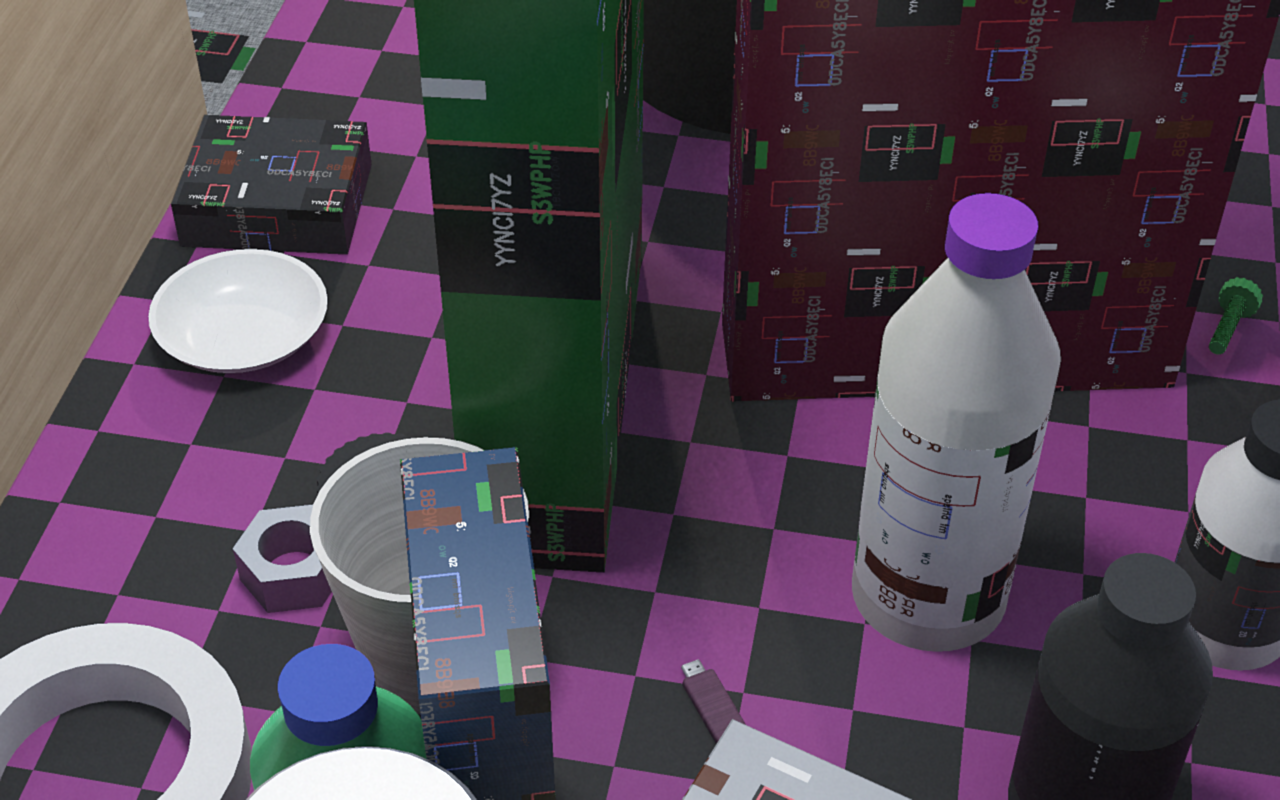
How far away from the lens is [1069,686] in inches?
25.78

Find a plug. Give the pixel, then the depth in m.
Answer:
(709,698), 0.757 m

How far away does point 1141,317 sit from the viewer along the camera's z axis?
0.85 metres

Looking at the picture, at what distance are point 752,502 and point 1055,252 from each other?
16.7 centimetres

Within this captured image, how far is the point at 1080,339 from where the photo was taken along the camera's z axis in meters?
0.86

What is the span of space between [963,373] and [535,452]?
176mm

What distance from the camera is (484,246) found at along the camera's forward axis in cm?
68.4

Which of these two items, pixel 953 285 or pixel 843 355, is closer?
pixel 953 285

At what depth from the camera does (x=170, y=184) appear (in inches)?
61.67

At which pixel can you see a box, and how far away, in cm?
(478, 624), 57.0 cm

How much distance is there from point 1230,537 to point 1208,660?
8.0 cm

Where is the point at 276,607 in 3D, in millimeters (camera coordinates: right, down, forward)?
(-148, 85, 790)

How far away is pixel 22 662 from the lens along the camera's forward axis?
0.74 metres

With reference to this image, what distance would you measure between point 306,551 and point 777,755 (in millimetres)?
261

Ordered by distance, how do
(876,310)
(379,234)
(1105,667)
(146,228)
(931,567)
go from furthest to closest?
(146,228) → (379,234) → (876,310) → (931,567) → (1105,667)

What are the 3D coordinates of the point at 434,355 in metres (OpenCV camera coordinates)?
(-0.095, -0.021, 0.899)

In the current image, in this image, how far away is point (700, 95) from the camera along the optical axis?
1006 mm

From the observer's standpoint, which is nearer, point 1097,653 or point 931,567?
point 1097,653

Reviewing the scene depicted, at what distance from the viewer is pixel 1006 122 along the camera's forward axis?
77.2cm
